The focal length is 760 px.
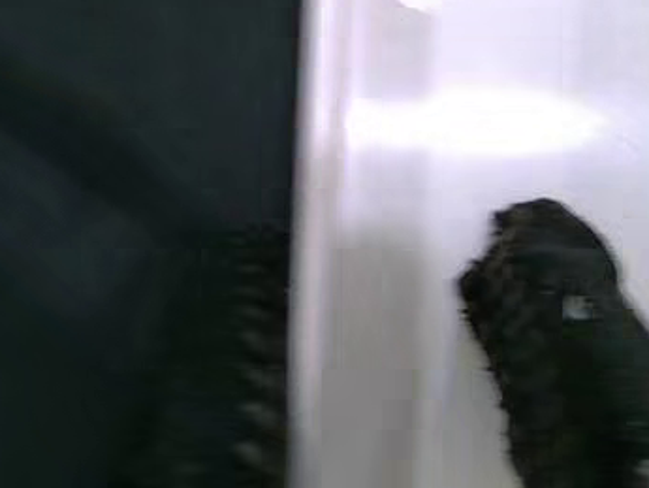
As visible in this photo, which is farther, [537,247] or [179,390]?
[537,247]

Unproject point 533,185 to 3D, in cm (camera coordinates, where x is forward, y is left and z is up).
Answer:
(11.8, -3.2, 0.9)

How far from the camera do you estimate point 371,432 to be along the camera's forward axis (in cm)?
10.7

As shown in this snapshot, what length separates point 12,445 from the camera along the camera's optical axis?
4.18 inches

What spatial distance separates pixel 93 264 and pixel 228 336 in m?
0.04

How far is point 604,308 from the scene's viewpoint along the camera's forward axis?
74mm

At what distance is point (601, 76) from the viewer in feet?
0.40

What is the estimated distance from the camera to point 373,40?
0.12 meters

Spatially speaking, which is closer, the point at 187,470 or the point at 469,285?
the point at 187,470

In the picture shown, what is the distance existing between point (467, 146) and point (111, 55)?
0.05m

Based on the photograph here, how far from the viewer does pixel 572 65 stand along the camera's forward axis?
0.12 metres

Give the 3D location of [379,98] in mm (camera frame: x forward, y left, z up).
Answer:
(116, -8, 22)

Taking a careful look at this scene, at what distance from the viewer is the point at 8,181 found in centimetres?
10.7

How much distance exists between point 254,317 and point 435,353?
38mm

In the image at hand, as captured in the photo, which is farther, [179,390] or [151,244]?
[151,244]

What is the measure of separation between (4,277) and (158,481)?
0.06 metres

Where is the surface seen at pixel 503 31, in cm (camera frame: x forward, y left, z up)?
(12.0, -2.8, 3.3)

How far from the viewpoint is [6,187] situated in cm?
10.7

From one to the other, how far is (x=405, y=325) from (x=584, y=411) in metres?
0.04

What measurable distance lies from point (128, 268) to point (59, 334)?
0.043ft

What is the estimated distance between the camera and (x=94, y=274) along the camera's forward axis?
0.348ft
